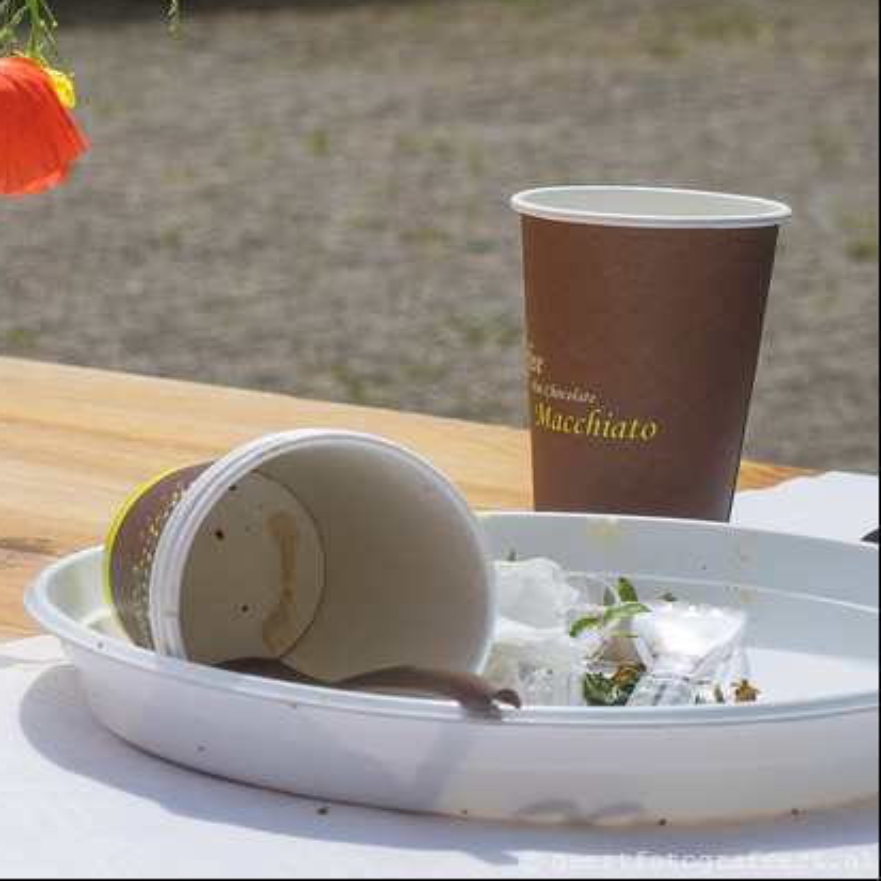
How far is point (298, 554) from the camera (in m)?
1.870
